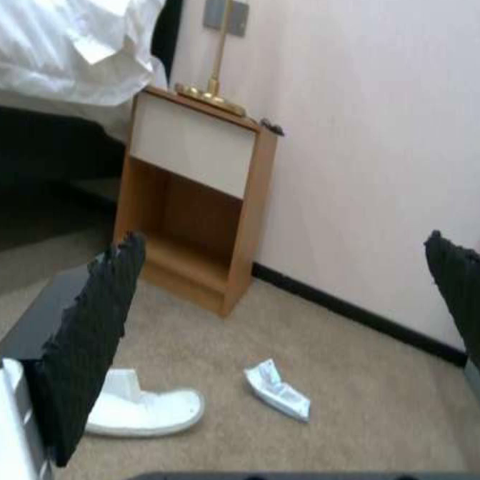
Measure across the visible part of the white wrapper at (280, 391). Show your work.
Physical size: about 5.8 cm
Endpoints: (268, 403), (288, 384)
Apparent size = sqrt((288 - 268)^2 + (403 - 384)^2) = 28 px
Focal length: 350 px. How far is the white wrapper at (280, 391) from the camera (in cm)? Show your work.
Distance from the camera = focal length * physical size / apparent size = 350 * 5.8 / 28 = 72.5 cm
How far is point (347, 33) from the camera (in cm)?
125.9
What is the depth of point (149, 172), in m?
1.18
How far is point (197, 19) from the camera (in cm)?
138.7
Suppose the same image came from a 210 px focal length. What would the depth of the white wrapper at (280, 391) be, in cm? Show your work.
Distance from the camera = focal length * physical size / apparent size = 210 * 5.8 / 28 = 43.5 cm
